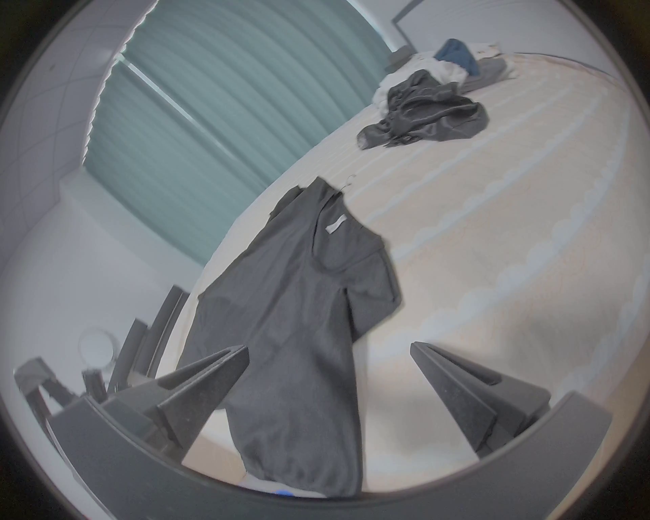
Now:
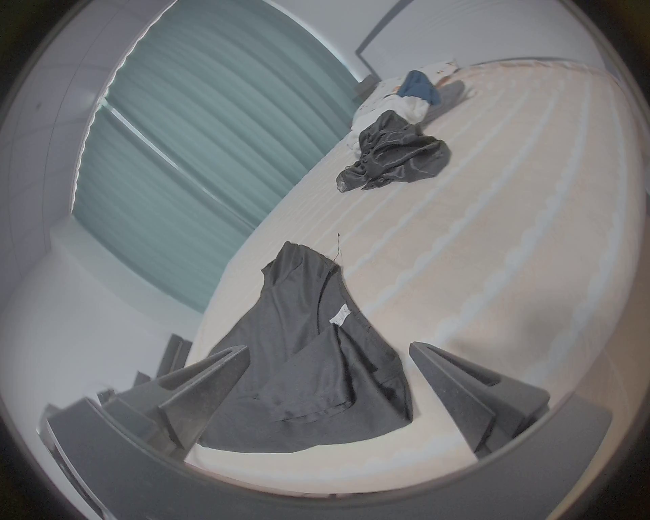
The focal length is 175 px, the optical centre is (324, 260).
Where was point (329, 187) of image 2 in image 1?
[349, 145]
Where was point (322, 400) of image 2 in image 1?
[300, 369]
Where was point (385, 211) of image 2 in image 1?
[409, 167]
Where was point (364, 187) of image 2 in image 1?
[387, 144]
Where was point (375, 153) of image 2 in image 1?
[404, 108]
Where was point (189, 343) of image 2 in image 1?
[187, 294]
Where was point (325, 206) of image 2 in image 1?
[341, 162]
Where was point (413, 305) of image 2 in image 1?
[432, 268]
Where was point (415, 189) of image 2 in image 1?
[446, 148]
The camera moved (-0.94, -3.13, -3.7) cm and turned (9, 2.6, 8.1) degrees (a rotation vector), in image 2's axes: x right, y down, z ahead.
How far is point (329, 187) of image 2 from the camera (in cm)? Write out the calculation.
Same point in image 1: (349, 145)
Lens distortion: too large to triangulate
Depth by eye ~ 58.7 cm
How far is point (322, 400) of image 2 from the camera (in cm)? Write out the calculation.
Same point in image 1: (300, 369)
Lens distortion: too large to triangulate
Depth by eye ~ 16.1 cm
